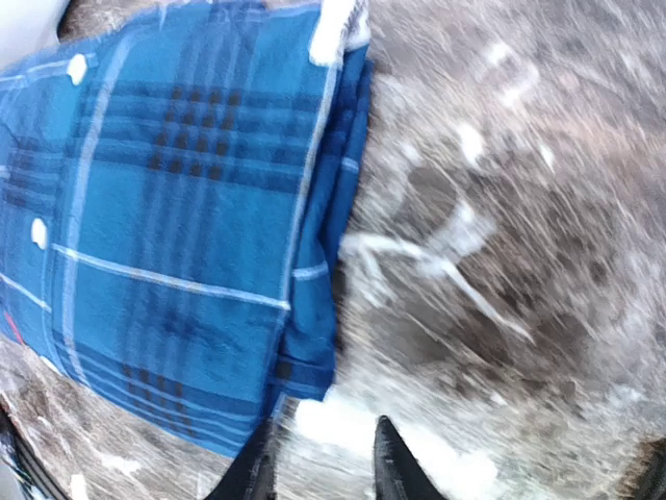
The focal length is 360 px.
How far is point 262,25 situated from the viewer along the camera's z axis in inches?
4.89

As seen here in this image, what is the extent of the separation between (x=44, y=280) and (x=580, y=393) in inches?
9.92

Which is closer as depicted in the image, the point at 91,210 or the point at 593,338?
the point at 593,338

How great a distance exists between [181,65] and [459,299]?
14.8 centimetres

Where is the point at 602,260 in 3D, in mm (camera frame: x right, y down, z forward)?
(105, 4, 106)

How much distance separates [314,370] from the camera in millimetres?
136

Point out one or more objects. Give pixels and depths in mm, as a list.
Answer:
- shirt (177, 240): 132 mm

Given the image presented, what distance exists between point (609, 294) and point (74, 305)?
0.758 feet

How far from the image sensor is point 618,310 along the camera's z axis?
0.102m

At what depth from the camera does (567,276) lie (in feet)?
0.367

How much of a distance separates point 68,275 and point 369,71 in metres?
0.169

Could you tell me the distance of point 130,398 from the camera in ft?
0.467

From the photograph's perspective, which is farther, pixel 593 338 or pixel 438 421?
pixel 438 421

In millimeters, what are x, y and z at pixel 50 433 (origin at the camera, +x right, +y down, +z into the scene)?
(-290, 194, 266)

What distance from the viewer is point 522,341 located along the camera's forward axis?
4.63 inches

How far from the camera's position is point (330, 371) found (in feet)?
0.453

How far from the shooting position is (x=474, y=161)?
12.7 cm
